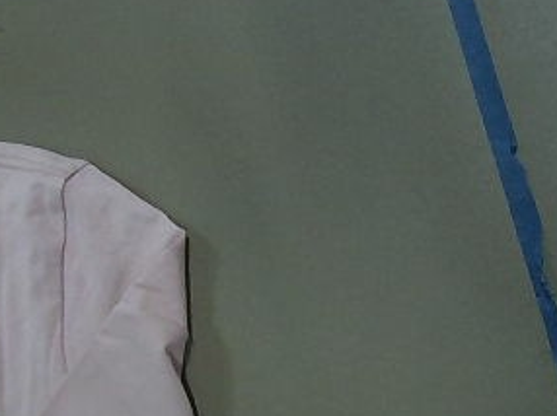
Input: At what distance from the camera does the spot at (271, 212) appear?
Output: Close to 0.380 m.
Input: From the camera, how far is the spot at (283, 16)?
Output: Somewhere near 0.393 m.
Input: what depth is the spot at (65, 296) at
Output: About 0.417 m from the camera.
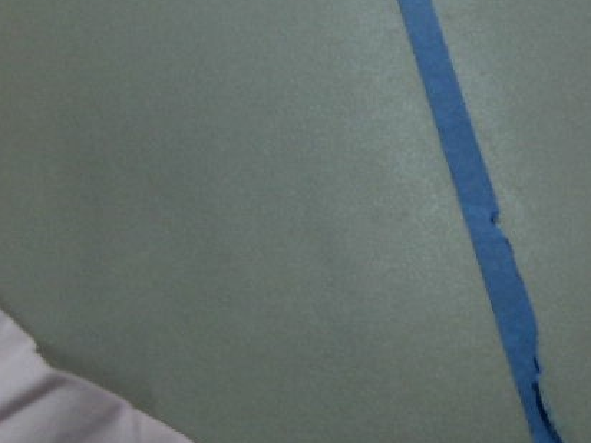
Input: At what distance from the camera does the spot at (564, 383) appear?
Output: Close to 0.158 m.
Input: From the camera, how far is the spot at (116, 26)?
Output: Somewhere near 0.227 m.
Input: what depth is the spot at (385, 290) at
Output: About 0.176 m from the camera.
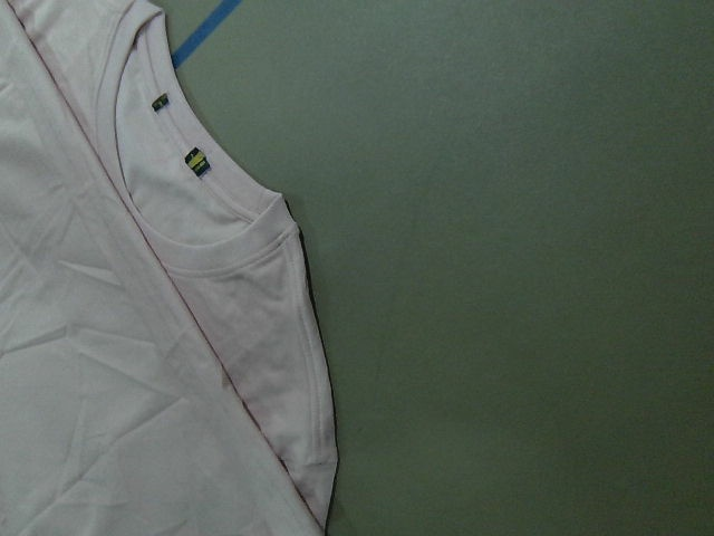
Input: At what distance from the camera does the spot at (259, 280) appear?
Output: Close to 0.306 m.
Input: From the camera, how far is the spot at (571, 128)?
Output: Somewhere near 0.247 m.
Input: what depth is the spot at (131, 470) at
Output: About 0.342 m from the camera.
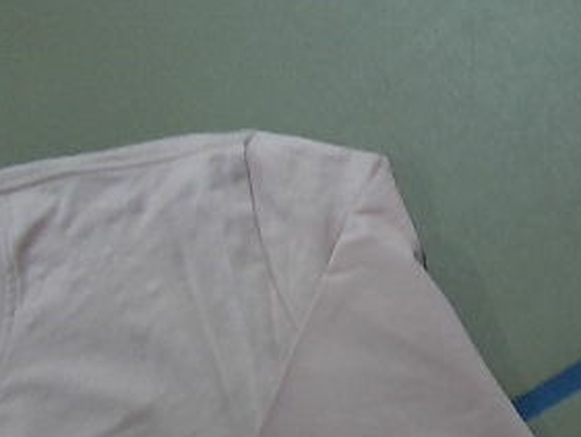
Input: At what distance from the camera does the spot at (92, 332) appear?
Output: Close to 0.429 m.
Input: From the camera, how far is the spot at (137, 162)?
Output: Somewhere near 0.451 m.
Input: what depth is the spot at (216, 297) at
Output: About 0.416 m from the camera.
